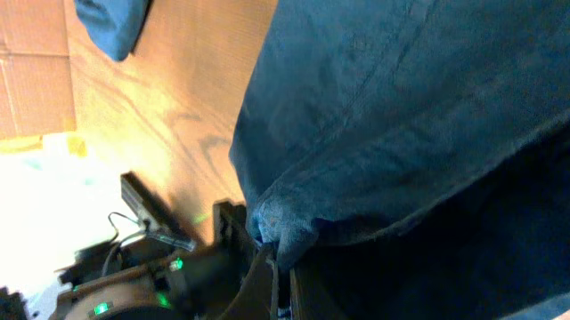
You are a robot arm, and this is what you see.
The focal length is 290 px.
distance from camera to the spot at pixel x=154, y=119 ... 47.0 cm
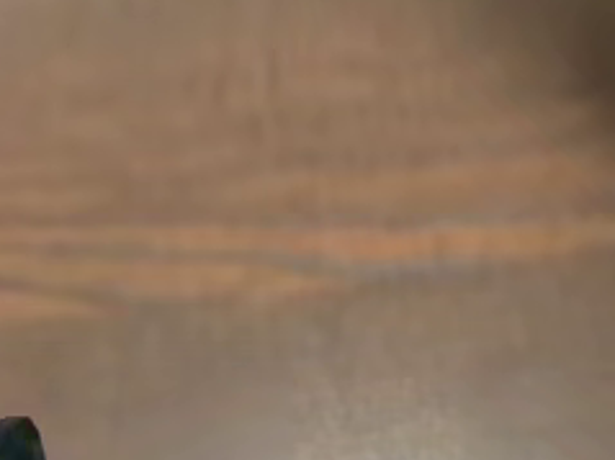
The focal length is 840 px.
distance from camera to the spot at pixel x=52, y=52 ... 40.1 cm
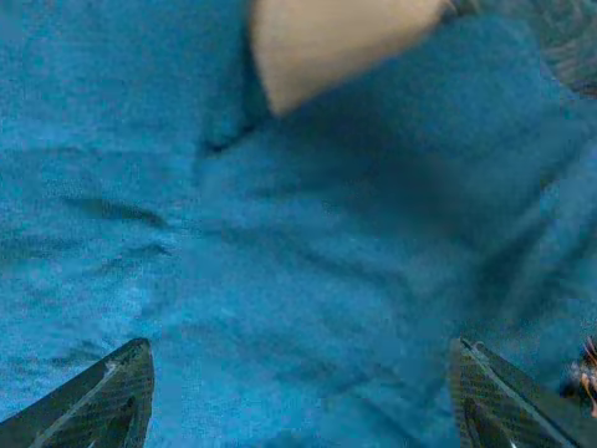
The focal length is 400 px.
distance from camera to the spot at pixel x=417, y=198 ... 30.3 cm
